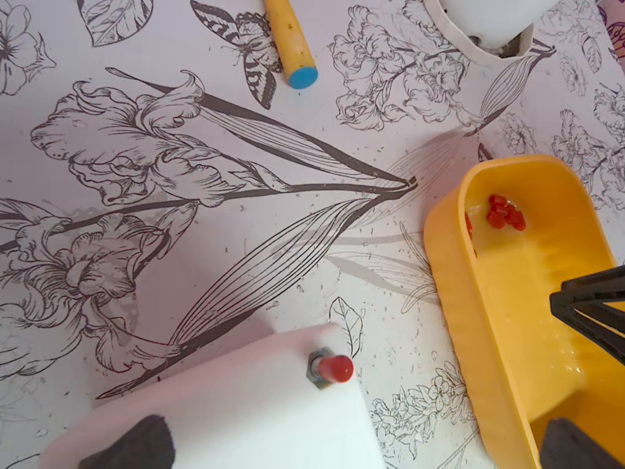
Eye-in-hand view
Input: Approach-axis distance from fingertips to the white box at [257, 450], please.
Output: 27 millimeters
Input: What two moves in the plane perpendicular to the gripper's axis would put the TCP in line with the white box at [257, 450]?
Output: left: 37 millimeters, down: 44 millimeters
